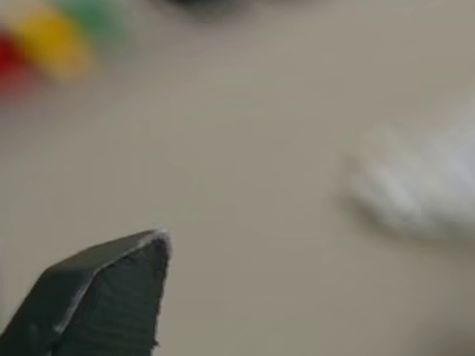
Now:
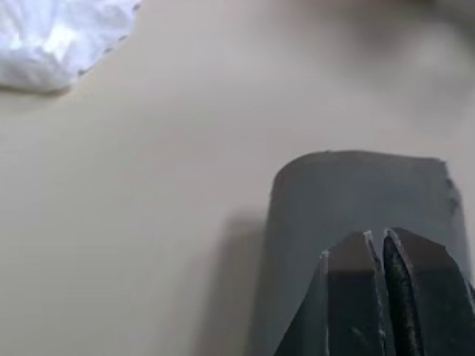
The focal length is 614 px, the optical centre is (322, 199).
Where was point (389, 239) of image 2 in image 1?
on the gripper
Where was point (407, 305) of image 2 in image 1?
on the gripper
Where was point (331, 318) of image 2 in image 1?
on the gripper
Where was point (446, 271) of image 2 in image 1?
on the gripper
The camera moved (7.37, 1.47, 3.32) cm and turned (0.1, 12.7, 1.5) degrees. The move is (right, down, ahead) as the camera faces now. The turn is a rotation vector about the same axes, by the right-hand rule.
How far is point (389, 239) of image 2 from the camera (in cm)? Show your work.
Same point in image 1: it moves with the camera, so can't triangulate
Estimated depth ≈ 8.4 cm
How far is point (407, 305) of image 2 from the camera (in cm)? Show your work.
Same point in image 1: it moves with the camera, so can't triangulate
Estimated depth ≈ 7.1 cm
